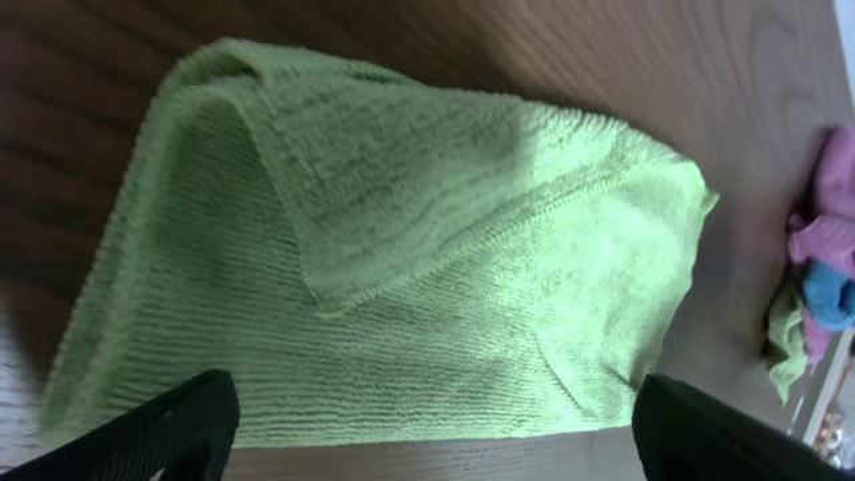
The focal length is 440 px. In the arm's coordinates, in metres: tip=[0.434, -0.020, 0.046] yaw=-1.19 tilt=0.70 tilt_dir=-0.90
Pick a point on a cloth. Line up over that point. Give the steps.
Cloth: pixel (398, 246)
Going straight down, the gripper lands at: (332, 322)
Gap right in the image: about 0.015 m
Gap up in the image: about 0.024 m
Image right, in the arm's axes = (cos(yaw), sin(yaw)) = (cos(-1.19), sin(-1.19)) = (0.372, -0.928)
Image up, in the arm's axes = (-sin(yaw), cos(yaw)) = (0.928, 0.372)
Move = gap right * image right + gap up * image up = 0.015 * (0.372, -0.928) + 0.024 * (0.928, 0.372) = (0.028, -0.005) m
Goal = tip + move = (0.434, -0.020) + (0.028, -0.005) = (0.462, -0.025) m
Length of the move = sqrt(0.028^2 + (-0.005)^2) = 0.028 m
Lined up before moving (within 0.02 m)? 0.028 >= 0.02, so no
